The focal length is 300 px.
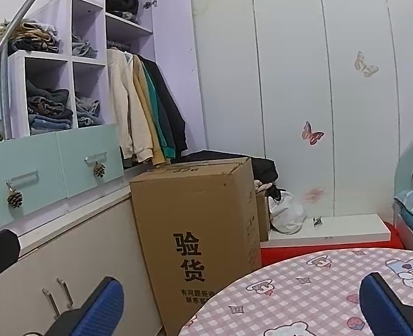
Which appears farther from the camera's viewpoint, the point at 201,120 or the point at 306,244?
the point at 201,120

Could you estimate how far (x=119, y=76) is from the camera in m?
1.301

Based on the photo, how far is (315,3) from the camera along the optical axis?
4.818ft

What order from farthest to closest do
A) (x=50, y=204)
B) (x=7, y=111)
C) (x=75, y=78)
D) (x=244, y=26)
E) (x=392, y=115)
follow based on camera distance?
(x=244, y=26) → (x=392, y=115) → (x=75, y=78) → (x=50, y=204) → (x=7, y=111)

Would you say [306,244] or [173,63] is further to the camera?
[173,63]

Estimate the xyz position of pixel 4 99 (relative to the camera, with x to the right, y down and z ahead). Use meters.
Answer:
(-0.663, -0.234, 0.799)

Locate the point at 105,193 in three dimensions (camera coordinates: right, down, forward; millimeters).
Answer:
(-428, 102, 1217)

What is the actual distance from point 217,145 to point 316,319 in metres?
1.455

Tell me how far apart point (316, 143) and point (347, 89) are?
36.5 cm

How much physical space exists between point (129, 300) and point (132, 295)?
0.095ft

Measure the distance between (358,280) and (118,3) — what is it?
1.720m

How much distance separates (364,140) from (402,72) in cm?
47.1

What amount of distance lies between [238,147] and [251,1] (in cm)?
89.3

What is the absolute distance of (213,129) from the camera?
1.782 meters

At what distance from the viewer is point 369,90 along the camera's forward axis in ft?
4.815

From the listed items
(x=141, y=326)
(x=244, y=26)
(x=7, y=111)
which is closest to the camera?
(x=7, y=111)

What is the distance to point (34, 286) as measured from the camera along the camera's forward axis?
69.8 centimetres

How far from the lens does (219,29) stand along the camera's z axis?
65.65 inches

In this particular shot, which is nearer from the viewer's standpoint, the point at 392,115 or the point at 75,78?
the point at 75,78

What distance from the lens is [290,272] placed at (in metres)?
0.546

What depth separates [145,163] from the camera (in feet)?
4.885

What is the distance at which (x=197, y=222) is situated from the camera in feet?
3.668

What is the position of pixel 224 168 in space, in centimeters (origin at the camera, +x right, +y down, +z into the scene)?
(6.6, 0.1, 111.8)
